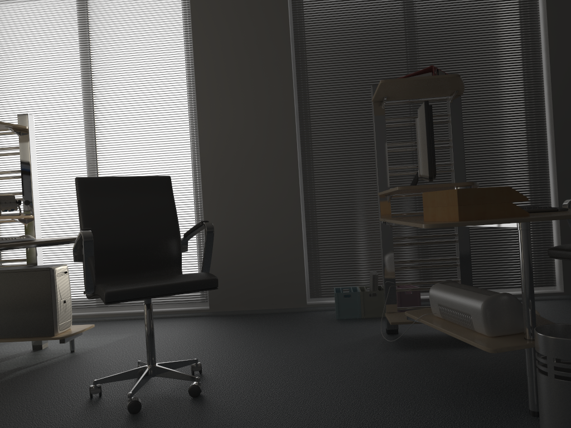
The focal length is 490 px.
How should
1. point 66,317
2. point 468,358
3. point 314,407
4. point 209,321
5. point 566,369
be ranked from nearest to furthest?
point 566,369 < point 314,407 < point 468,358 < point 66,317 < point 209,321

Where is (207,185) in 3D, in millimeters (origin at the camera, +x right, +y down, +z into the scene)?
(-641, -235, 4048)

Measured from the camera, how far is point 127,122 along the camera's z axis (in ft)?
13.6

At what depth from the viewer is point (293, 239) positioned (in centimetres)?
400

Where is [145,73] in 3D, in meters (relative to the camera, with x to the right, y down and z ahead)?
(-1.18, -1.18, 4.17)

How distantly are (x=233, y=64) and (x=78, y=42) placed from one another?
1.38 m

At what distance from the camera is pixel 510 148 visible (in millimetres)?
3933

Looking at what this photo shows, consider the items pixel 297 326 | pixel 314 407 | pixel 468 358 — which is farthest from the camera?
pixel 297 326

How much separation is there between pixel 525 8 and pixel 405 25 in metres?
0.94

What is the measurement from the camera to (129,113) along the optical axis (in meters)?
4.28

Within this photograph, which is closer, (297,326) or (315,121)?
(297,326)

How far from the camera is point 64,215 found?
433 centimetres

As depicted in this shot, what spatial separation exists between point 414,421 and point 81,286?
3249mm

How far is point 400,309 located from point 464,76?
6.64ft

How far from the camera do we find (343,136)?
13.2ft

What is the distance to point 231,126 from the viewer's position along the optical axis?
4.03m

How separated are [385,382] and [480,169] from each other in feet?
7.56

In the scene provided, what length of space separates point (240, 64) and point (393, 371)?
8.90ft

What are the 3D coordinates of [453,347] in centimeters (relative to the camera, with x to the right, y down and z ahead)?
(93, 74, 274)

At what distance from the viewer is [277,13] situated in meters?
3.99

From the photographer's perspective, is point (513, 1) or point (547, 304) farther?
point (513, 1)

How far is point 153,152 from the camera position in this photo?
4.27m
